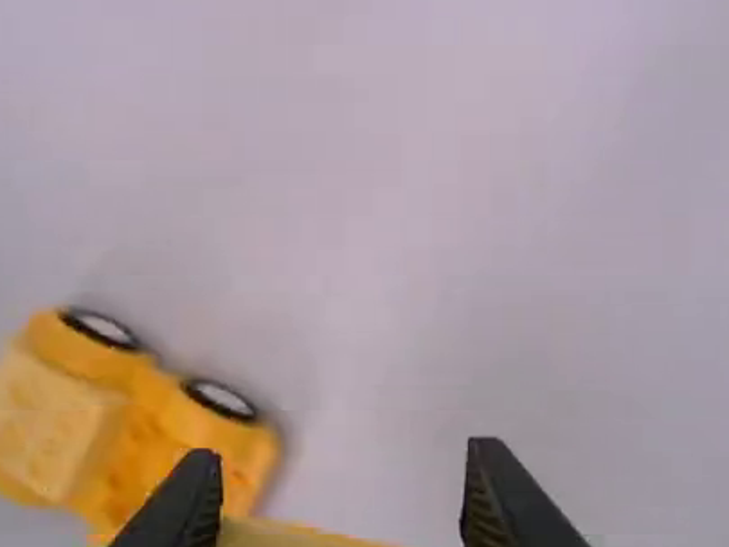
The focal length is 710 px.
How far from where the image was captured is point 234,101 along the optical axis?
24.6 cm

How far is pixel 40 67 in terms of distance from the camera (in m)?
0.261

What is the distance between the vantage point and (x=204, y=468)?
8.5 centimetres

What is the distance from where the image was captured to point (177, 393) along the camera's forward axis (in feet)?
0.699

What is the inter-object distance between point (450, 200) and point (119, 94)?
12.8cm

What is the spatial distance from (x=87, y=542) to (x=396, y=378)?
0.120 metres

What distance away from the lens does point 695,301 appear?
21.5 centimetres

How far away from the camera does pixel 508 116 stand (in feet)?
0.751

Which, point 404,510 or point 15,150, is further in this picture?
point 15,150

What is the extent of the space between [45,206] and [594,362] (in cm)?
19.8

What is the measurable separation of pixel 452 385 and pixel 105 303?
124mm

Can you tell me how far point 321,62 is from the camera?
242 millimetres

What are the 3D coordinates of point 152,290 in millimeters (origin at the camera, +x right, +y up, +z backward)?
(-74, -6, -246)

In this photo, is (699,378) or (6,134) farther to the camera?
(6,134)

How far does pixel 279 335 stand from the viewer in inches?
9.32

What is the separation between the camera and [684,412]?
213 millimetres

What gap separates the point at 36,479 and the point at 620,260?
7.32 inches

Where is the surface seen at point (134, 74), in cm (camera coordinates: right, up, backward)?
(-8.5, 7.3, -25.4)

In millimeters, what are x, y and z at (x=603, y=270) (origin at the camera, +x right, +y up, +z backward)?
(74, 1, -220)

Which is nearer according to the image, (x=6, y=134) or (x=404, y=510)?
(x=404, y=510)

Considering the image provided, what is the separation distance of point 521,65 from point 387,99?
45mm
